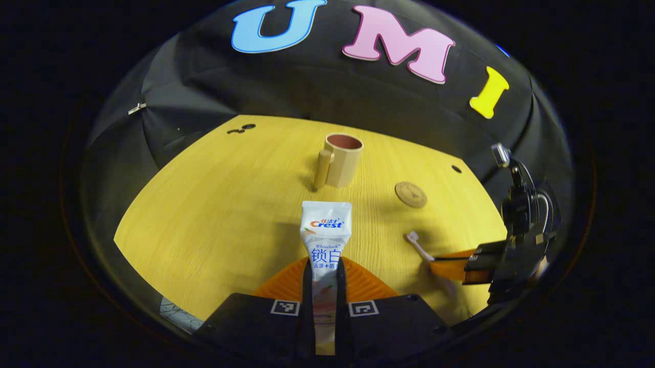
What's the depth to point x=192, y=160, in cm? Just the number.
34.3
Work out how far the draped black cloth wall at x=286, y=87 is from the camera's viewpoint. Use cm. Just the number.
45.7
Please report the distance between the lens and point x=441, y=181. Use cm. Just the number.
43.4
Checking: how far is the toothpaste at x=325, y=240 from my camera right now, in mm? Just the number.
132
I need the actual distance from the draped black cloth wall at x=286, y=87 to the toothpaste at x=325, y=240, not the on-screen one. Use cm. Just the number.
57.2
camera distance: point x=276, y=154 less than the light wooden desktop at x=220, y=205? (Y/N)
N
